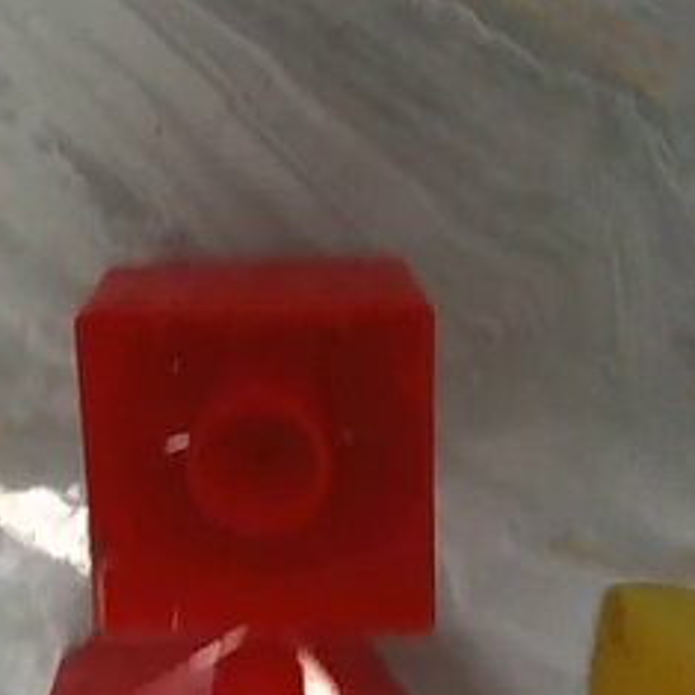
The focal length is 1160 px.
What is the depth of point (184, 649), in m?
0.116
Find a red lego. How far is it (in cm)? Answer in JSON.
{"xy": [258, 394], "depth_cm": 10.4}
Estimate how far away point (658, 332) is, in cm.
12.3
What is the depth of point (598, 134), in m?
0.120
